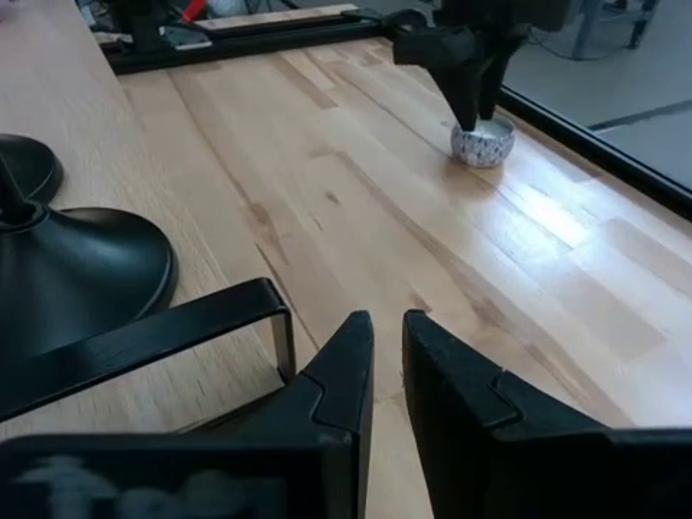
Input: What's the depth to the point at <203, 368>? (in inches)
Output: 4.9 inches
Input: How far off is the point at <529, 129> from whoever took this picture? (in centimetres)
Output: 54.3 centimetres
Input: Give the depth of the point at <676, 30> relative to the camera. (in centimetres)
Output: 352.7 centimetres
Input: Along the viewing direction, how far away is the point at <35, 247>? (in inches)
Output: 4.6 inches
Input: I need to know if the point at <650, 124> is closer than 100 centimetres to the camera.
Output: no
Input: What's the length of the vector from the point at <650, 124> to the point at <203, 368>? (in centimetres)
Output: 293.1 centimetres
